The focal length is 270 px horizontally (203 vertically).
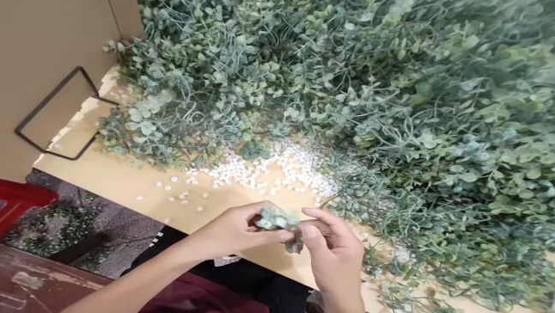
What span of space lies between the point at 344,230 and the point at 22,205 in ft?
3.719

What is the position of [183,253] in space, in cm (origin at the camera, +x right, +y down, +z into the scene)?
(-11.0, 15.0, 29.1)

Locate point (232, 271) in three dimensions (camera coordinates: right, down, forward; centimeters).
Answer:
(-9.1, 30.8, 51.3)

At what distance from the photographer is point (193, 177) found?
415 millimetres

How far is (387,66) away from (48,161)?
0.545 metres

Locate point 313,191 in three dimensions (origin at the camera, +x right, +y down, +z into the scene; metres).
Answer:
(0.058, 0.080, 0.471)

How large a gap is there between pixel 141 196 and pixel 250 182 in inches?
6.80

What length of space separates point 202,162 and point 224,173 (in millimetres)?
43

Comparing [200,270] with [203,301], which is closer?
[203,301]

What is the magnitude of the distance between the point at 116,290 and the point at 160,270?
0.057m

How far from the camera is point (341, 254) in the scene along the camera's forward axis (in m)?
0.311

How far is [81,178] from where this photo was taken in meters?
0.366

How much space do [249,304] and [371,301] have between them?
20.1 centimetres

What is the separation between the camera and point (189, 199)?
1.298 feet

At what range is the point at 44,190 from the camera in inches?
36.95

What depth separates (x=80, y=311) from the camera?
0.248 m

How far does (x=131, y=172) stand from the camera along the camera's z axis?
1.283 ft

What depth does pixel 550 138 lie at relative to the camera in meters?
0.364

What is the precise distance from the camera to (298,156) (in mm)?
492
